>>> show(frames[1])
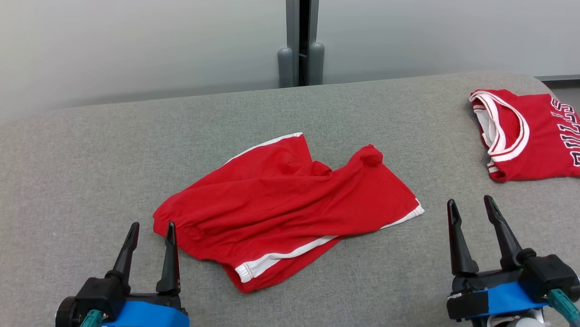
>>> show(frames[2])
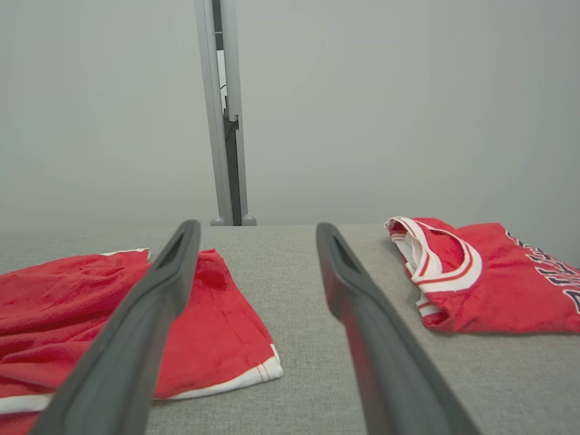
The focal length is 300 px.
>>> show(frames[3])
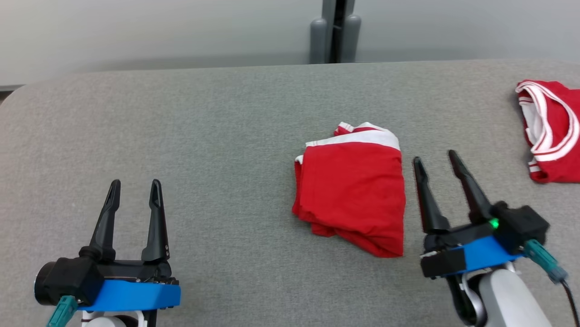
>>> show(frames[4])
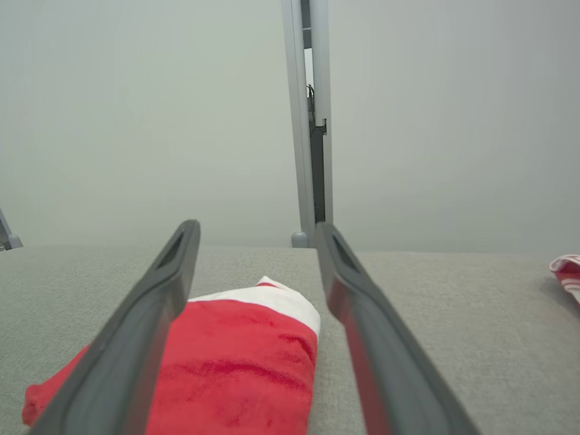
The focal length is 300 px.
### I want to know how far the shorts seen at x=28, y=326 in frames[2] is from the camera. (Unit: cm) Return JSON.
{"result_cm": 20.9}

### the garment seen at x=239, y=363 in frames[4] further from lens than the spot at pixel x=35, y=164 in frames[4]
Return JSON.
{"result": false}

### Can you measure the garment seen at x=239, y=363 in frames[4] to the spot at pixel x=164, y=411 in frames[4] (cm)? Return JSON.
{"result_cm": 4.8}

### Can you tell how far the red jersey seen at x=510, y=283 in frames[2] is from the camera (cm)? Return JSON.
{"result_cm": 29.7}

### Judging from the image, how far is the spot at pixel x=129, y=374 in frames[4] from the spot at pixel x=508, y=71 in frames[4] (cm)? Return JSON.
{"result_cm": 69.9}

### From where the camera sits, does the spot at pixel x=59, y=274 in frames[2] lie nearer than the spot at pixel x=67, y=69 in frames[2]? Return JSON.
{"result": true}

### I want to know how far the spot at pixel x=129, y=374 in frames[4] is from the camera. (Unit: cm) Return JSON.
{"result_cm": 5.5}

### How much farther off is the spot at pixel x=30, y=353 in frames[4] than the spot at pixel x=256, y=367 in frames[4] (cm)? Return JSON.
{"result_cm": 7.1}

